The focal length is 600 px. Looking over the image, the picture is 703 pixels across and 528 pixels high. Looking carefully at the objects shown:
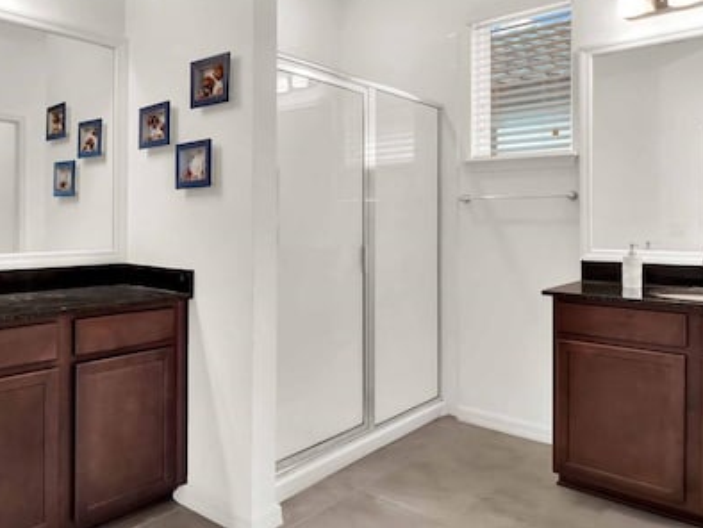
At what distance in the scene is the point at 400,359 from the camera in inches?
136

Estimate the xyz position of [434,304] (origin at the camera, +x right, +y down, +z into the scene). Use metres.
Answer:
(0.51, 0.24, 3.70)

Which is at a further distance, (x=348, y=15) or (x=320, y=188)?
(x=348, y=15)

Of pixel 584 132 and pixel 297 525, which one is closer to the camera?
pixel 297 525

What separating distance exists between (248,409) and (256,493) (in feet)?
1.05

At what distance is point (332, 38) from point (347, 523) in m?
3.00

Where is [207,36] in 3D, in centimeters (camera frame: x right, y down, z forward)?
(-60, -95, 241)

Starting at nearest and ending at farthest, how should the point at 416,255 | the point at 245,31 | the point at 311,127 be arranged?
the point at 245,31 < the point at 311,127 < the point at 416,255

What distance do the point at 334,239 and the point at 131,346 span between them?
3.51ft

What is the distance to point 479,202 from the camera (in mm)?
3532

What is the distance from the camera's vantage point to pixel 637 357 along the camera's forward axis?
8.30 feet

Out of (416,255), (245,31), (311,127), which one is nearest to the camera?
(245,31)

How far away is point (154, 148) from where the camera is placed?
105 inches

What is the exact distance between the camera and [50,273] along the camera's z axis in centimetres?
264

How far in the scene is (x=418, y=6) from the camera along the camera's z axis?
145 inches

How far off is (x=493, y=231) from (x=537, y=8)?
126 centimetres

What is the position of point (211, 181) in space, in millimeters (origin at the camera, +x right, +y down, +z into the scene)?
(-575, -343, 2410)

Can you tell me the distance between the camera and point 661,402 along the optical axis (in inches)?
97.9

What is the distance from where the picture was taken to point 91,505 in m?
2.32

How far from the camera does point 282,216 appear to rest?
8.72 feet

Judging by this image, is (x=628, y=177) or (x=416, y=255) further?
(x=416, y=255)

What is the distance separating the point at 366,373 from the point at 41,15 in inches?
91.5

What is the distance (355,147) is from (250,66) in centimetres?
91
